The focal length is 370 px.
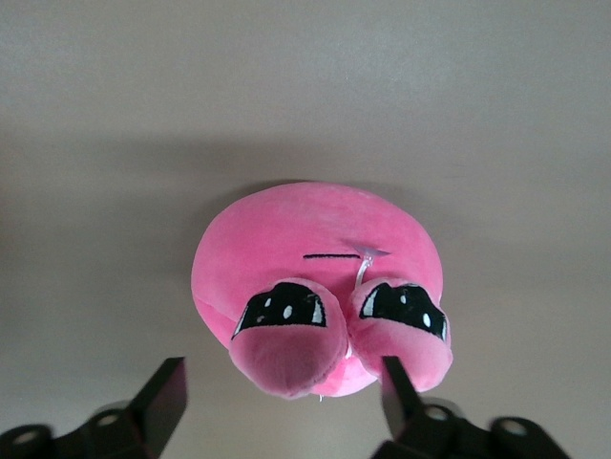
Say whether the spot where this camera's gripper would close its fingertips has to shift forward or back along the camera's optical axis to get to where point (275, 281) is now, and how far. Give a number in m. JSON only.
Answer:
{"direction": "forward", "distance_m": 0.037}

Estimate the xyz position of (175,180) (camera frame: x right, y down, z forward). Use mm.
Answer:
(-118, -45, 328)

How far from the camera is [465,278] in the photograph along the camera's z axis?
0.360 meters

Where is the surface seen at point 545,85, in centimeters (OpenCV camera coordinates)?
(19.8, -12.1, 30.4)

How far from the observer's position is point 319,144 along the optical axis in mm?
319

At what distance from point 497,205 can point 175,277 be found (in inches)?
12.26

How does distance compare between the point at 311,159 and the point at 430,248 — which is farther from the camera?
the point at 311,159

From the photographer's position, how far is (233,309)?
23.2cm

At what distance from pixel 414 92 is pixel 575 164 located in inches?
6.30

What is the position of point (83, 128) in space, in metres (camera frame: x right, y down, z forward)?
(-0.192, -0.087, 0.313)

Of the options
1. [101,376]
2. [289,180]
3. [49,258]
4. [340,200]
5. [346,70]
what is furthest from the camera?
[101,376]

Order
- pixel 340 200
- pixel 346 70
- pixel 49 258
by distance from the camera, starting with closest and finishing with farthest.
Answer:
pixel 340 200 → pixel 346 70 → pixel 49 258

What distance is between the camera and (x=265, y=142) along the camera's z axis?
1.044ft

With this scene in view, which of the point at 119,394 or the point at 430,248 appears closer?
the point at 430,248

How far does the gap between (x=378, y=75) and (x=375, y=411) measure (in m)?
0.348

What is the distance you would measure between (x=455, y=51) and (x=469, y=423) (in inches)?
11.20

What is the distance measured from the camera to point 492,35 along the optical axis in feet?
0.958

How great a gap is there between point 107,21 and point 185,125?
0.096 meters

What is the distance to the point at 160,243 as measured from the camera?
13.65 inches

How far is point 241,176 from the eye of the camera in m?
0.327

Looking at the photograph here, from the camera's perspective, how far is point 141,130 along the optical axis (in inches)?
12.38

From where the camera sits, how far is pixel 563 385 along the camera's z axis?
1.316 feet

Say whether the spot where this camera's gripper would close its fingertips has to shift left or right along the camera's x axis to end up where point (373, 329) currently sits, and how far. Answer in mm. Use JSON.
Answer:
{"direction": "right", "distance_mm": 42}

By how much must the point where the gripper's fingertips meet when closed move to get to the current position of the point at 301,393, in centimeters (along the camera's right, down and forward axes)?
(0.8, 1.4, 0.4)

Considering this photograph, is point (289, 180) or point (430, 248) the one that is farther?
point (289, 180)

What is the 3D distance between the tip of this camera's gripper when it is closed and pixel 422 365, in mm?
65

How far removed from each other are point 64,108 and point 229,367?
289 millimetres
